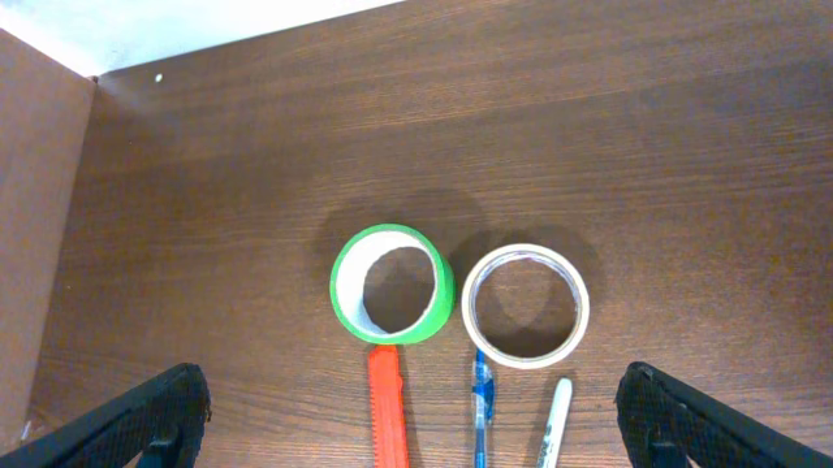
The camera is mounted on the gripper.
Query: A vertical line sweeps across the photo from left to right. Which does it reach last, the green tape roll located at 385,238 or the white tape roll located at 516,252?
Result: the white tape roll
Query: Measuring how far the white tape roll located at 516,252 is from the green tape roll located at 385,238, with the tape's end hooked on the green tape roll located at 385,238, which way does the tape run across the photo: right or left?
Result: right
